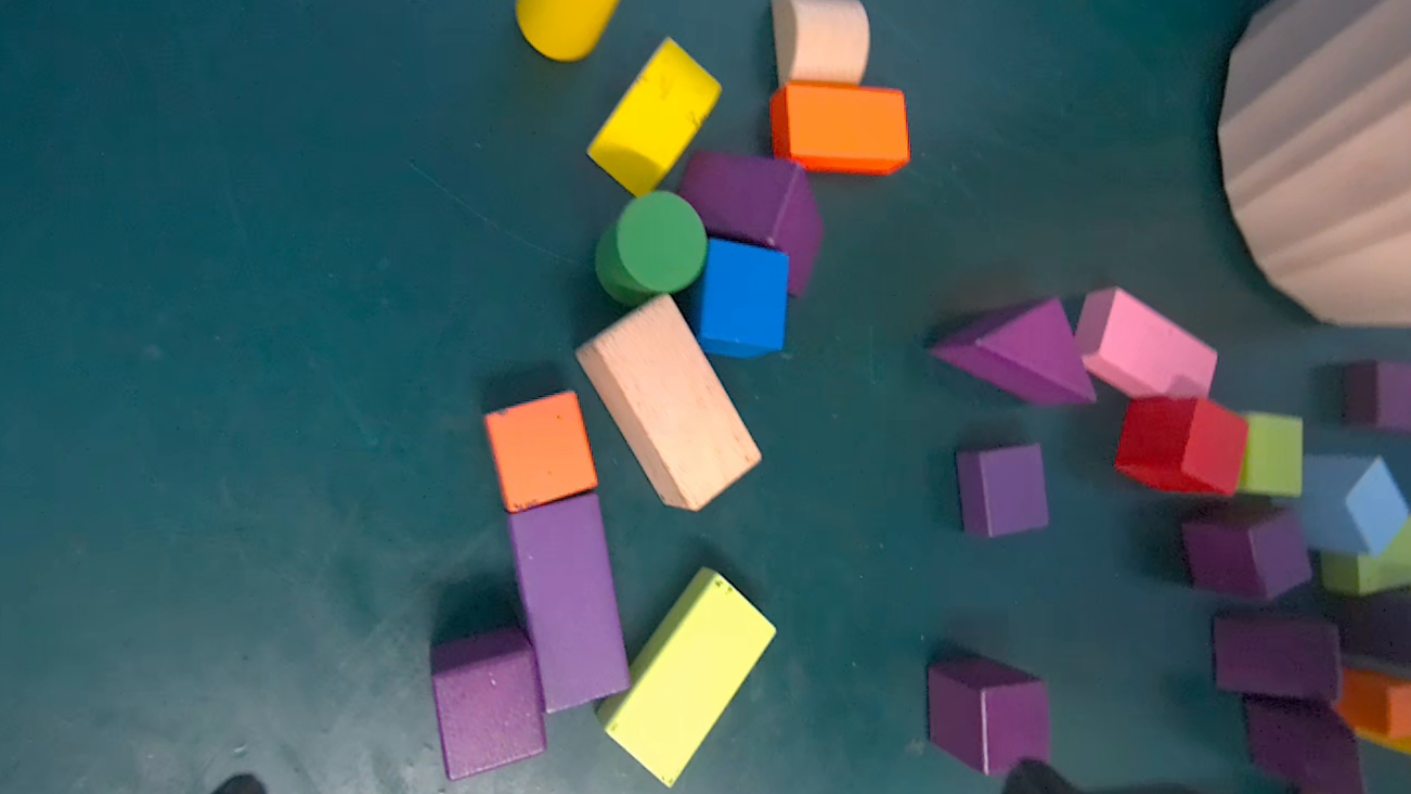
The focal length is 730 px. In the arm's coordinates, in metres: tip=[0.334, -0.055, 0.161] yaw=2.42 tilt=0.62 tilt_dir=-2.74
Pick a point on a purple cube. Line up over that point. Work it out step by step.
Purple cube: at (487, 703)
Going straight down, the gripper lands at: (492, 578)
Error right in the image: about -0.004 m
Error up in the image: about -0.027 m
Image right, in the arm's axes = (cos(yaw), sin(yaw)) = (cos(2.42), sin(2.42)) = (-0.751, 0.661)
Image up, in the arm's axes = (-sin(yaw), cos(yaw)) = (-0.661, -0.751)
Move = error right * image right + error up * image up = -0.004 * (-0.751, 0.661) + (-0.027) * (-0.661, -0.751) = (0.021, 0.018) m
Goal = tip + move = (0.334, -0.055) + (0.021, 0.018) = (0.355, -0.037) m
Distance to move = sqrt(0.021^2 + 0.018^2) = 0.028 m
Lined up before the move (within 0.02 m)? 0.028 >= 0.02, so no
